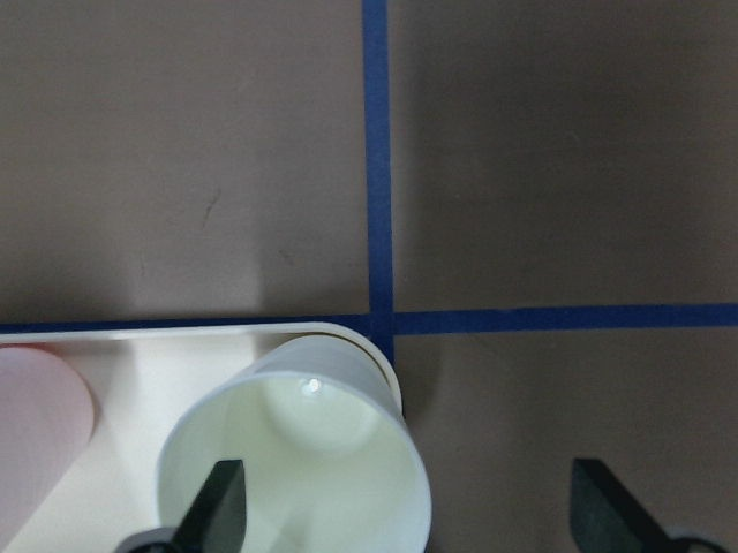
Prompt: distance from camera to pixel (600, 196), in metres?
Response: Looks like 0.219 m.

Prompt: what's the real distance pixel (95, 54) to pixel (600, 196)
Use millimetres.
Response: My estimate is 211 mm.

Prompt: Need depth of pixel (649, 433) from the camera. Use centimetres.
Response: The depth is 23.4 cm.

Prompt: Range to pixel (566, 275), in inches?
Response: Pixel (566, 275) sits about 8.8 in away.

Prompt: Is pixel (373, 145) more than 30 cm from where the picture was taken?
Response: nope

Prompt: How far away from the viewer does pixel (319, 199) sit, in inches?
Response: It's 8.6 in away.

